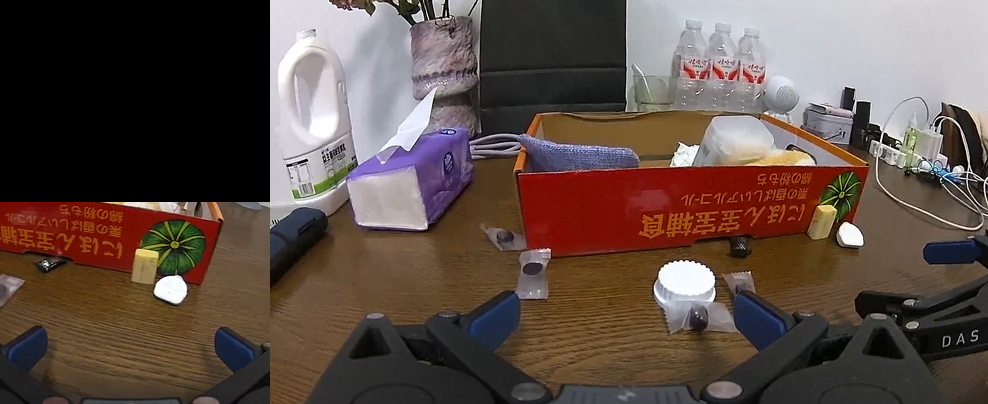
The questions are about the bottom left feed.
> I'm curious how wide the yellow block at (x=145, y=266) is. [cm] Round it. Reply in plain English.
About 2 cm, judging by the image.
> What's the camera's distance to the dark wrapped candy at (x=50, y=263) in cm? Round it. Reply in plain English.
I'd estimate 24 cm.
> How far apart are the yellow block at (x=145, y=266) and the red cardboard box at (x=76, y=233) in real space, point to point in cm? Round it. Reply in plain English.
I get 7 cm.
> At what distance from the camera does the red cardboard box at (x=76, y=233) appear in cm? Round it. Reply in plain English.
The camera is 24 cm from the red cardboard box at (x=76, y=233).
